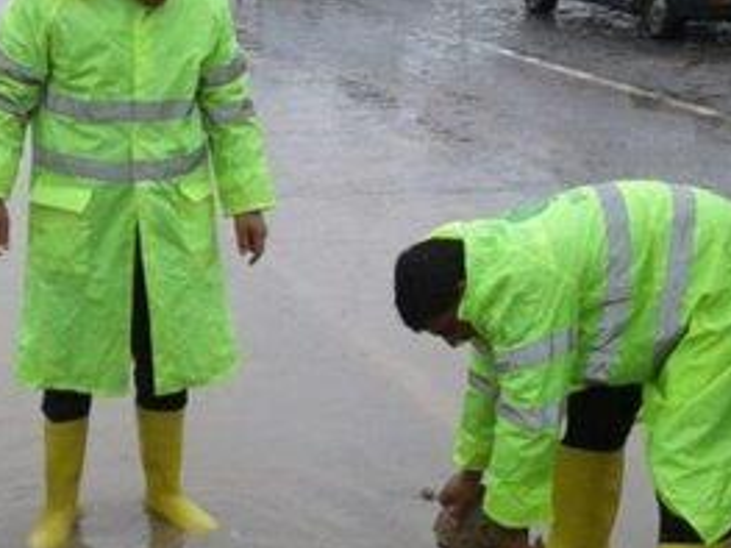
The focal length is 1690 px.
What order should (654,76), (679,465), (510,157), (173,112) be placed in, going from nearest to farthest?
1. (679,465)
2. (173,112)
3. (510,157)
4. (654,76)

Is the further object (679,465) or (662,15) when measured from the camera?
(662,15)

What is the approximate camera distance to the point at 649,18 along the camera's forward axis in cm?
1600

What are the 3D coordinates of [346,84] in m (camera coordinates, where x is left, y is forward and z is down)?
(0.15, 13.16, -1.46)

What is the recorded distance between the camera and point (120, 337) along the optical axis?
424cm

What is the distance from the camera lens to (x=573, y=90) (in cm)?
1279

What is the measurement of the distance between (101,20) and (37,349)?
84cm

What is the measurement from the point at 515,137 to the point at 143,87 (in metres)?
6.83

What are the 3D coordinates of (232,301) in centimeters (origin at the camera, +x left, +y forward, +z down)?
(54, 688, 11)

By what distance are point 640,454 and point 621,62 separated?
30.9ft

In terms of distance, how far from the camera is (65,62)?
4.10 meters

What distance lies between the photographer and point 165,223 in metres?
4.17

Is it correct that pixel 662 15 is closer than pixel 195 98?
No

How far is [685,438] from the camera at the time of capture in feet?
11.4

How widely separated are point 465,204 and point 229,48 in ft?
15.1

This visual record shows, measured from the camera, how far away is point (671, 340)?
351cm

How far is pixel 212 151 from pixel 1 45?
0.62m

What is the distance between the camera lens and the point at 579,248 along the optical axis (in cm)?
346

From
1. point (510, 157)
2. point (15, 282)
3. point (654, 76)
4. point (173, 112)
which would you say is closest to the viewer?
point (173, 112)

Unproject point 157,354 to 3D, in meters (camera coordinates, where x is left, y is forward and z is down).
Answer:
(0.53, 4.25, 0.20)

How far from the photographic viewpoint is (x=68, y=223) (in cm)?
412

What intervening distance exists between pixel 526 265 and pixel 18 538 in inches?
73.0
